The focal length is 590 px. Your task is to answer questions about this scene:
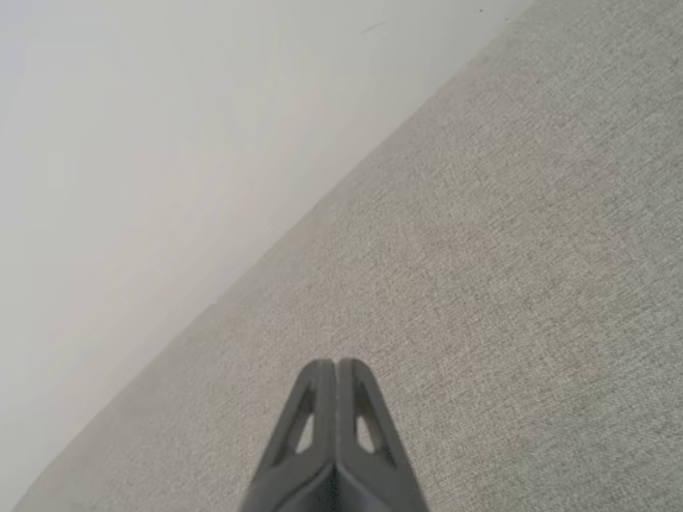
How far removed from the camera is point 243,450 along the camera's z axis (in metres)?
0.30

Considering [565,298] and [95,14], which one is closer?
[565,298]

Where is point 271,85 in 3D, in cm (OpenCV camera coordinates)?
(-7.0, -17.0, 58.8)

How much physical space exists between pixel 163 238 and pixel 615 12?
52.8 centimetres

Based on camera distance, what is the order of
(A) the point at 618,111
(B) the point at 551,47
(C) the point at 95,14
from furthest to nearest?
1. (C) the point at 95,14
2. (B) the point at 551,47
3. (A) the point at 618,111

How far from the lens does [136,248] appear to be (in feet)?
2.24

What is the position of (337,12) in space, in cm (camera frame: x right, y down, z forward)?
(-0.4, -22.8, 55.5)

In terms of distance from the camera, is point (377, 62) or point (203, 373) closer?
point (203, 373)

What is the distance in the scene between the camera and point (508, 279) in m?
0.23

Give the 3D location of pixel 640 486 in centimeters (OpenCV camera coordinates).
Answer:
(7.7, 6.0, 15.1)

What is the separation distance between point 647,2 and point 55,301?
690mm

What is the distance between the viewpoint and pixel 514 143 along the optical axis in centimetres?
27.6

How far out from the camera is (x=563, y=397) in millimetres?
181

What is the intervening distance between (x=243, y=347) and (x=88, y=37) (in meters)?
0.35

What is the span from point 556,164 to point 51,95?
1.650 ft

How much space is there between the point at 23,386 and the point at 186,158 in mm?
437

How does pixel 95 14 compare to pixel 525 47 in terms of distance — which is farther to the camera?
pixel 95 14

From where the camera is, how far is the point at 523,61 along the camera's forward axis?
0.32 metres

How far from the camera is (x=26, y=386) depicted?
31.60 inches

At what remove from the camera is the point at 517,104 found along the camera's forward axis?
0.969 ft

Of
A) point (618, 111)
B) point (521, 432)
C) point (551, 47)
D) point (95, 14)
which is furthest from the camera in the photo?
point (95, 14)

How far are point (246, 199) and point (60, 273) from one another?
245 mm

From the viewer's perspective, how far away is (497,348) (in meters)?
0.21
